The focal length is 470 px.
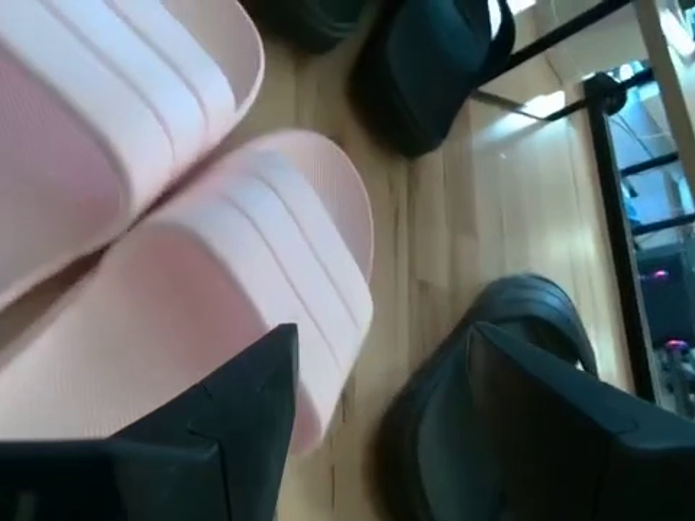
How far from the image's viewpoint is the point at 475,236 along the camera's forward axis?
360 millimetres

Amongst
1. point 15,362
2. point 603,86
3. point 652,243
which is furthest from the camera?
point 652,243

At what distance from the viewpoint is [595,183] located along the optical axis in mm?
601

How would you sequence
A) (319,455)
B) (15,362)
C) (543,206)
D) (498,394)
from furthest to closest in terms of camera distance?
(543,206) → (319,455) → (15,362) → (498,394)

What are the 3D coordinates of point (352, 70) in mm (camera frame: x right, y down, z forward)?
(3, -122, 302)

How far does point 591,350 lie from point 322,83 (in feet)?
0.91

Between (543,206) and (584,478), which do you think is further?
(543,206)

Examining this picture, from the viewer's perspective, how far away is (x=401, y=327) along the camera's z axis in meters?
0.28

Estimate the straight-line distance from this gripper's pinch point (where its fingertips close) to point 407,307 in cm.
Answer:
17.8

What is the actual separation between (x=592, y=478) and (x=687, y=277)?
3088 millimetres

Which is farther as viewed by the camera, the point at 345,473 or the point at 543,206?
the point at 543,206

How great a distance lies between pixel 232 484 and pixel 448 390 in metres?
0.22

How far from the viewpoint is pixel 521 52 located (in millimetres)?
377

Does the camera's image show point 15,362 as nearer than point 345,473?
Yes

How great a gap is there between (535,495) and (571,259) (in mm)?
455

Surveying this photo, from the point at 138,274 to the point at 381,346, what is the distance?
13.7cm

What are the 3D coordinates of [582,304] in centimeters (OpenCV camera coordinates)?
(24.0, 4.5, 47.8)

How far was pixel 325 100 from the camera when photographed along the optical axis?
0.28m

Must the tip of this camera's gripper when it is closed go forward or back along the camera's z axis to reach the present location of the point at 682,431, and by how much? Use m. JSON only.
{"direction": "back", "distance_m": 0.050}

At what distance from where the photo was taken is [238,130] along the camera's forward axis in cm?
22.9

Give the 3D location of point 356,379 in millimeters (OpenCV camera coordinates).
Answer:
(5, 62, 244)

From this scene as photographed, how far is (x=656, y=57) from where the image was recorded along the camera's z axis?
1.012 feet

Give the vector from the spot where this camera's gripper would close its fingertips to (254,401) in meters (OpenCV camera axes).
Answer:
(-0.024, 0.002, -0.040)

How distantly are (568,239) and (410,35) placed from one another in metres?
0.29

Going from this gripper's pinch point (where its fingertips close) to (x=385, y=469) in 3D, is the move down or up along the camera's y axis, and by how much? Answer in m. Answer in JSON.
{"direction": "down", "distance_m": 0.090}

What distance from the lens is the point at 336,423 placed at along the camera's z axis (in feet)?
0.75

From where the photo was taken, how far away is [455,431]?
0.863ft
